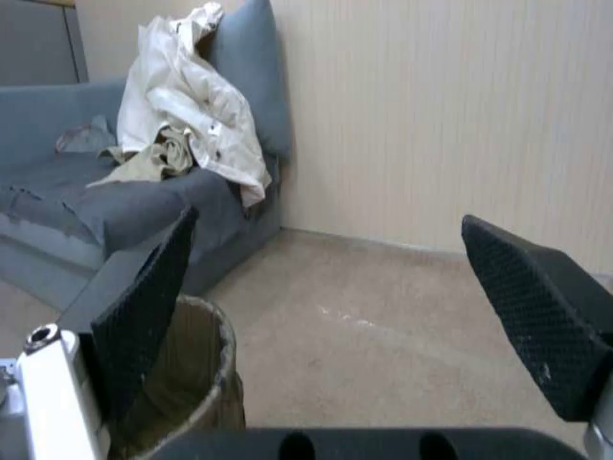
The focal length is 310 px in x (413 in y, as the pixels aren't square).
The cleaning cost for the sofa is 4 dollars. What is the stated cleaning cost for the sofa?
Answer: 4 dollars.
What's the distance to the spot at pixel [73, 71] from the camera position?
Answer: 1726mm
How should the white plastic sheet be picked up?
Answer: Gently, by pinching a loose fold.
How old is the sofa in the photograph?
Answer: The age of the sofa cannot be determined from the photograph.
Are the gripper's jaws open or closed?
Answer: They are open.
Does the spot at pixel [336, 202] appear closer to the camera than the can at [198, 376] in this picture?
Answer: No
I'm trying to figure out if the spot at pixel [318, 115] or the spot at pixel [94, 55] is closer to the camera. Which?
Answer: The spot at pixel [318, 115]
